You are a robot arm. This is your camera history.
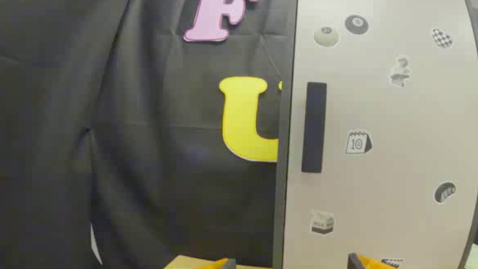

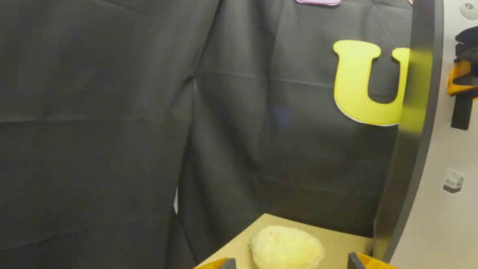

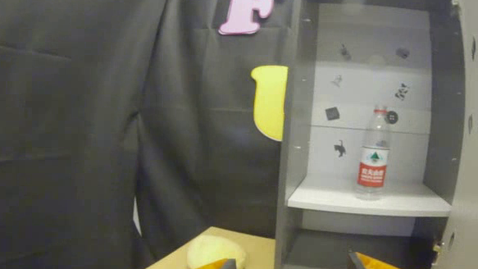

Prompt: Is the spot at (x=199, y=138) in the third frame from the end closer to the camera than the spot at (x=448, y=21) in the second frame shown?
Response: Nope.

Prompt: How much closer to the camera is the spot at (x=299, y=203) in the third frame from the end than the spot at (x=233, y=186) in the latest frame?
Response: 63.8 centimeters.

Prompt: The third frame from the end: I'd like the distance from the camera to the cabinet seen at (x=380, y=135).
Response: 35.4 centimeters.

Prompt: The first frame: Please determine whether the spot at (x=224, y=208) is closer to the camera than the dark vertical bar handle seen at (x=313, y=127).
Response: Nope.

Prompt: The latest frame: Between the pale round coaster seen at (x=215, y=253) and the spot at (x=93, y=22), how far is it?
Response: 105.6 centimeters.

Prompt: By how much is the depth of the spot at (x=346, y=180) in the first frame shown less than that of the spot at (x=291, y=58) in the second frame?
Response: 53.0 centimeters.

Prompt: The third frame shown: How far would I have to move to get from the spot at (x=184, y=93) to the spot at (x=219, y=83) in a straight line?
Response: 16.7 centimeters.

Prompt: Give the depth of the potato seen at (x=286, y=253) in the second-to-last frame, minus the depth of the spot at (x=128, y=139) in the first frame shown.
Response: -37.5 centimeters.

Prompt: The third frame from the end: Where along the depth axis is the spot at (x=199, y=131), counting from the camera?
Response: 90.2 centimeters.

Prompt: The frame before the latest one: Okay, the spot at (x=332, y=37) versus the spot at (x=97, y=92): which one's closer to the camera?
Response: The spot at (x=97, y=92).

